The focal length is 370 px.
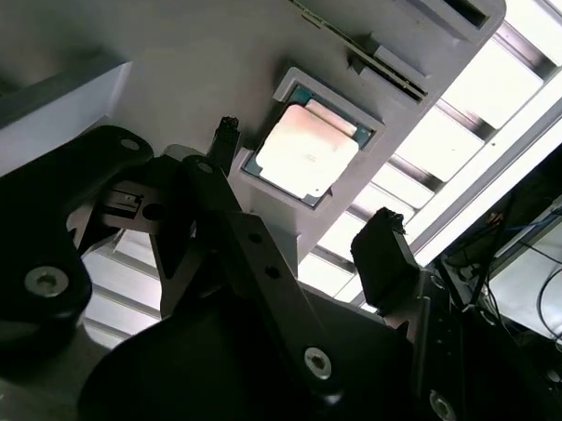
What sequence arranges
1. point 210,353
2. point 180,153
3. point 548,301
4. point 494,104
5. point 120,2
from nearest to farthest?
point 210,353 < point 180,153 < point 120,2 < point 494,104 < point 548,301

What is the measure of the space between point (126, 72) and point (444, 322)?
0.581ft

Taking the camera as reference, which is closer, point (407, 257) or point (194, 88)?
point (407, 257)

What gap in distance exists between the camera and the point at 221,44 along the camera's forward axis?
0.176 meters

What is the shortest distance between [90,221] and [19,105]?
0.055 metres

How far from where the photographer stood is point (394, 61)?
158 millimetres

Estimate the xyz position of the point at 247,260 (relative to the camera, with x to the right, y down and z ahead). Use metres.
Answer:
(-0.007, 0.011, 0.079)

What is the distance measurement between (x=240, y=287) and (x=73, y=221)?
0.123 ft

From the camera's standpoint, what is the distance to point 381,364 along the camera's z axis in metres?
0.077

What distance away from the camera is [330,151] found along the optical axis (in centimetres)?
18.9

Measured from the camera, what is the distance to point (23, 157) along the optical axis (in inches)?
4.86

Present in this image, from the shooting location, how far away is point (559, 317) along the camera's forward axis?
4.317ft

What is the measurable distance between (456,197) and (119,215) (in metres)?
0.201

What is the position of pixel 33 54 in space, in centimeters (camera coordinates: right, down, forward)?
(-12.2, -7.8, 17.9)

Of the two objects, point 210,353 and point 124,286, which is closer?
point 210,353

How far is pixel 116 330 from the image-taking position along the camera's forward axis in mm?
300

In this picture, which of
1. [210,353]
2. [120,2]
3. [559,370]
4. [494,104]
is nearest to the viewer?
[210,353]

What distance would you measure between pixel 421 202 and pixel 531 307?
135.8 centimetres

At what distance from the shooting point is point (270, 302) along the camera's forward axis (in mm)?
71

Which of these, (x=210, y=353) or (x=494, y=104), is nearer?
(x=210, y=353)

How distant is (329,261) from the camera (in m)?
0.260

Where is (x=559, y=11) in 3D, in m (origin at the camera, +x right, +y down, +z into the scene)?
(0.131, -0.094, 0.173)
